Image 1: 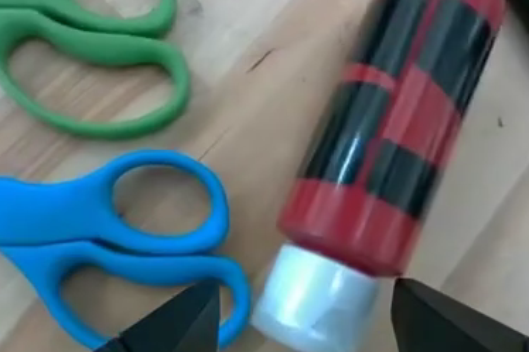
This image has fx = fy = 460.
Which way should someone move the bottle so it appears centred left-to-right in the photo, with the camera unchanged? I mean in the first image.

Left.

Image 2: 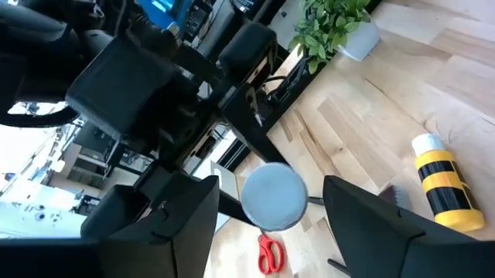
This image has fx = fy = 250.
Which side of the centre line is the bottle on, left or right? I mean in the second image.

Right.

